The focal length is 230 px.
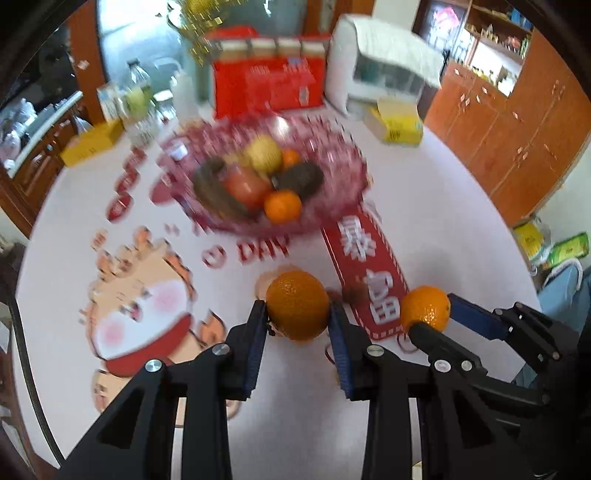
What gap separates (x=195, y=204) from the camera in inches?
9.62

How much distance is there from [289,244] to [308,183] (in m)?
0.09

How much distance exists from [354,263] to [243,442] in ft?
0.86

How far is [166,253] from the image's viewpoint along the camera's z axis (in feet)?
0.90

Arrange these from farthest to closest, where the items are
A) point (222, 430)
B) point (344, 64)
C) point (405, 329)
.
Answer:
point (344, 64)
point (405, 329)
point (222, 430)

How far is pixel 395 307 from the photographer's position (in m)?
0.27

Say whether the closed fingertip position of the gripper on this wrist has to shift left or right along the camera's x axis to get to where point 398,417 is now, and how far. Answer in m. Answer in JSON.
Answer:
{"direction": "right", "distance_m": 0.030}

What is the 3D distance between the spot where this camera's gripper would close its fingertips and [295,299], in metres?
0.02

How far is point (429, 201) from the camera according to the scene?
1.280 feet

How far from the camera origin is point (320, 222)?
24.0 centimetres

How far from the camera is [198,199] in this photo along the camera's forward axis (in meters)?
0.26

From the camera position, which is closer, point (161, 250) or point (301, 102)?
point (161, 250)

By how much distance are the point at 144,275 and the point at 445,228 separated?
0.50 metres

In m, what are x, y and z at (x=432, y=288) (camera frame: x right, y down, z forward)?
(0.097, 0.027, 0.137)

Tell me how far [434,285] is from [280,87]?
0.52 metres

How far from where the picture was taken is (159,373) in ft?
0.20

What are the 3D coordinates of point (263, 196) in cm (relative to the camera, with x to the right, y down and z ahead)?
(-3.8, -6.7, 27.8)

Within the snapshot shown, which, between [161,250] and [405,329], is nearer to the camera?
[405,329]

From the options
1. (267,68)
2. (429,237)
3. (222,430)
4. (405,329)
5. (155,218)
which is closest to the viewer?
(222,430)

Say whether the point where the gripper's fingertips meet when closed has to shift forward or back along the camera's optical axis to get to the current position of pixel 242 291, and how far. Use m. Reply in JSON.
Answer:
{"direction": "forward", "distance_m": 0.131}

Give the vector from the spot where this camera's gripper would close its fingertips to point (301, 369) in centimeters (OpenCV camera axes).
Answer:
(0.8, 9.5, 9.2)

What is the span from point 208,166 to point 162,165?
169mm

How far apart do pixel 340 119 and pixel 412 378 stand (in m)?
0.60

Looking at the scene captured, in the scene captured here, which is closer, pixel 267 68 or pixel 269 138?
pixel 269 138

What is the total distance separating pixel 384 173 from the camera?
1.349ft

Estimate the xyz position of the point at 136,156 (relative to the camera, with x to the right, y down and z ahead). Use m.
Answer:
(-0.344, -0.204, 0.376)

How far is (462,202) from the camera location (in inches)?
16.20
